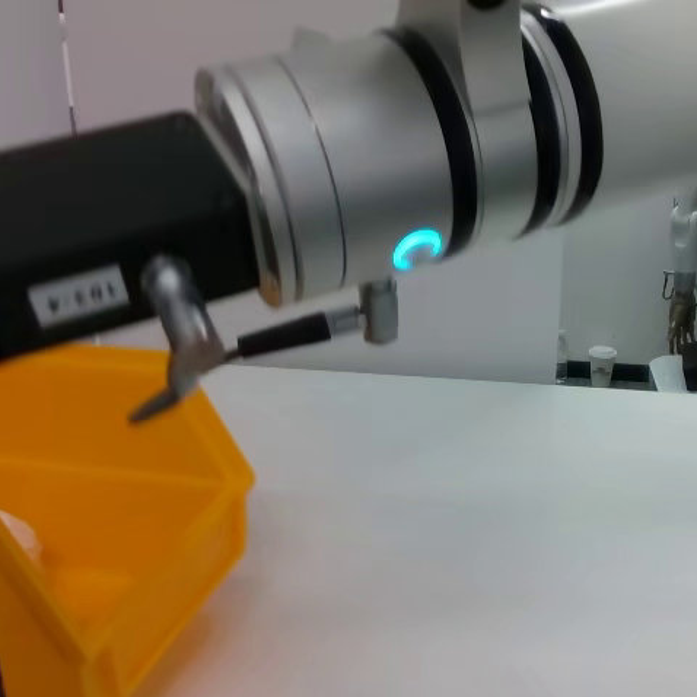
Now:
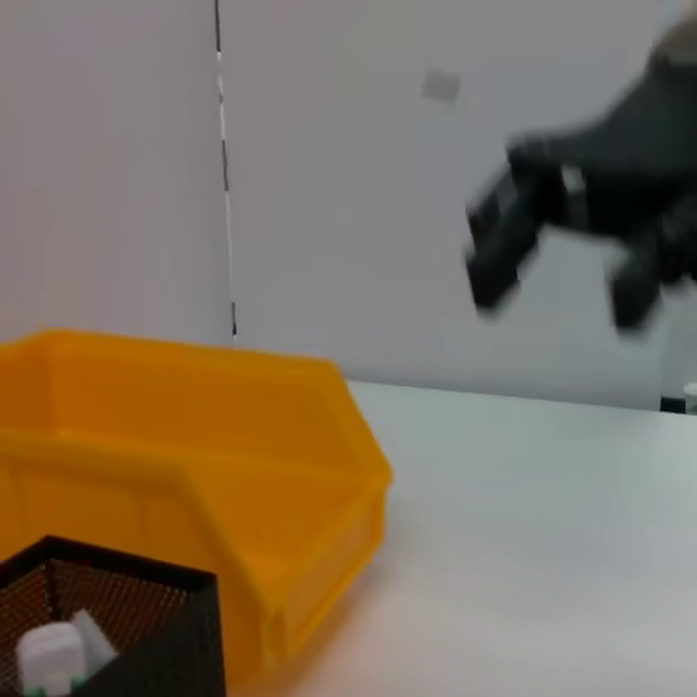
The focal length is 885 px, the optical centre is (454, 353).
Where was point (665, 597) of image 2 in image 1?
[557, 591]
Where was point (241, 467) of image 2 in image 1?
[78, 475]
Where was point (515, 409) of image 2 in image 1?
[405, 388]
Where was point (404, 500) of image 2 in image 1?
[279, 497]
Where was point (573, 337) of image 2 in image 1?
[465, 310]
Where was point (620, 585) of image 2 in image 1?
[510, 581]
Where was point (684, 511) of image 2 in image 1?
[579, 493]
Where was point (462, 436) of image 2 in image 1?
[347, 421]
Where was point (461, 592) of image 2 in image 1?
[337, 601]
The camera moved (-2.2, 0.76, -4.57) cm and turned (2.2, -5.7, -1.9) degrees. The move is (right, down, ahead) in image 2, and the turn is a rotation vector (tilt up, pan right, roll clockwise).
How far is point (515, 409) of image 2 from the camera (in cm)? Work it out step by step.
Match in image 1: (405, 388)
Lens distortion: small
Corrected for the turn = (405, 388) rotated by (-2.2, 5.7, 1.9) degrees = (491, 422)
Shift in x = 491 - 515 = -24 px
Pixels from centre = 491 - 454 = 37 px
Depth = (focal length * move right - pixels from centre * move ahead) / shift = (885 * (-2.2) - 37 * (-4.57)) / (-24) = (-1947 - (-169.09)) / (-24) = -1777.91 / (-24) = 74.1 cm
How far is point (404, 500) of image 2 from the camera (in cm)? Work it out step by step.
Match in image 1: (279, 497)
Lens distortion: small
Corrected for the turn = (279, 497) rotated by (-2.2, 5.7, 1.9) degrees = (363, 525)
Shift in x = 363 - 404 = -41 px
Pixels from centre = 363 - 454 = -91 px
Depth = (focal length * move right - pixels from centre * move ahead) / shift = (885 * (-2.2) - (-91) * (-4.57)) / (-41) = (-1947 - 415.87) / (-41) = -2362.87 / (-41) = 57.6 cm
